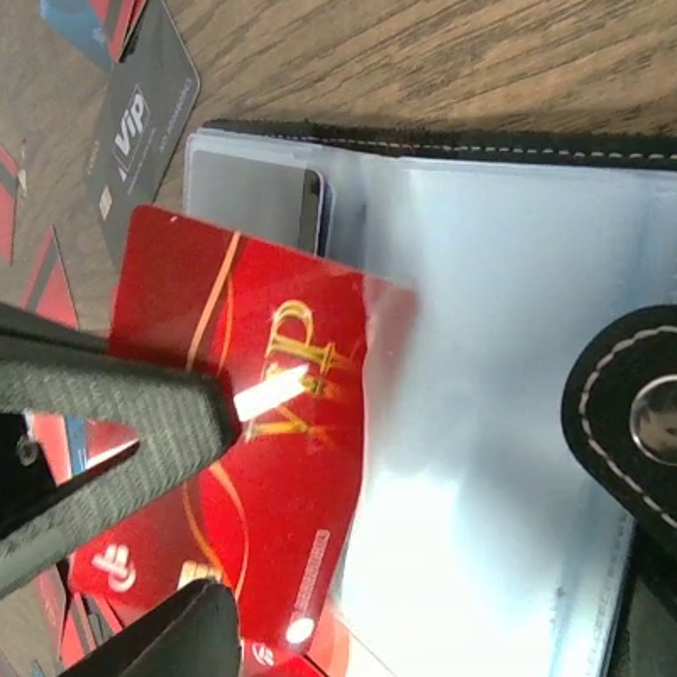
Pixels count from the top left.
Which side of the photo is the black card at [153, 85] not on, left or right?

right

Compared with panning left, does panning the camera right carry more or less chance of the black card at [153, 85] blocking the middle of the view?

less

